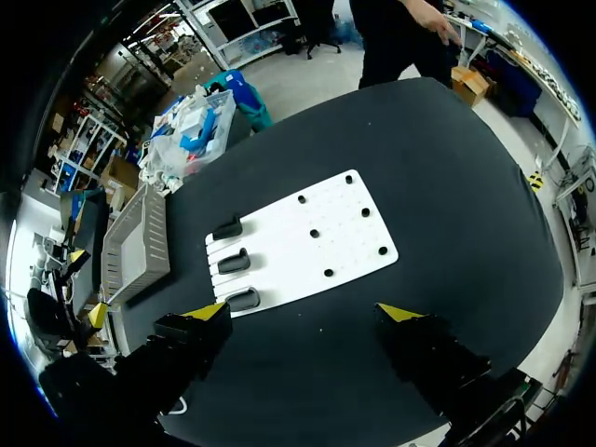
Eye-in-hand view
1. In this image, is the board at (307, 237) narrower than 20 cm?
Yes.
